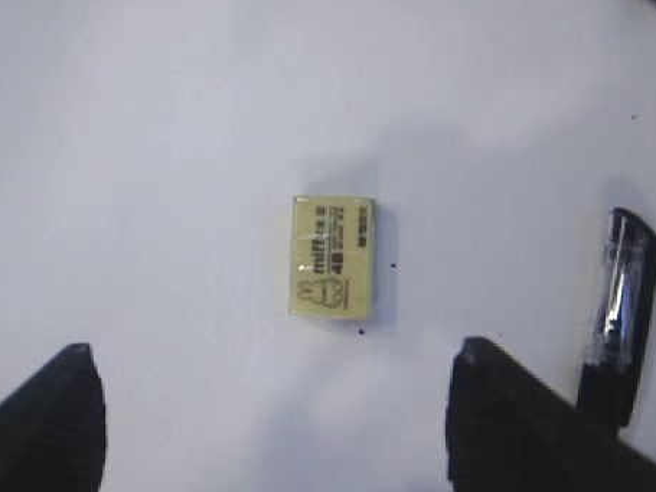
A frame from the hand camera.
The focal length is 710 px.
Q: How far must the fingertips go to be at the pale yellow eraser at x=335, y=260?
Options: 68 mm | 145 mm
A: 68 mm
